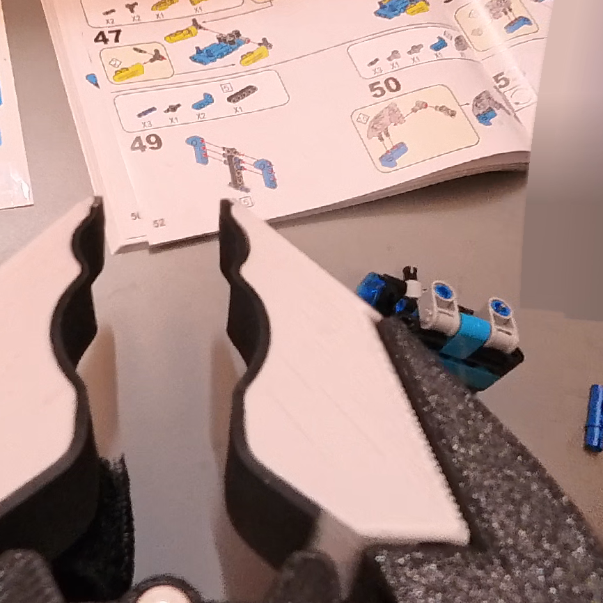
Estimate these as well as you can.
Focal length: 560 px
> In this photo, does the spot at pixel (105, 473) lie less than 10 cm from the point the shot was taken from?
no
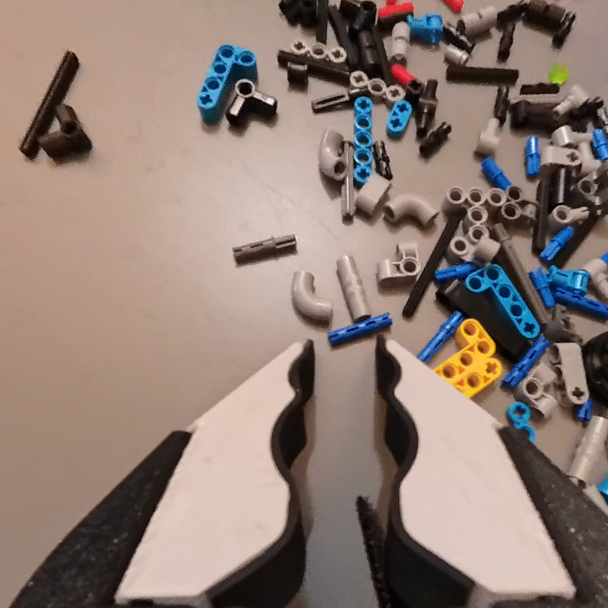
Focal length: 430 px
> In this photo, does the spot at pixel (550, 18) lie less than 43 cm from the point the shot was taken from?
yes
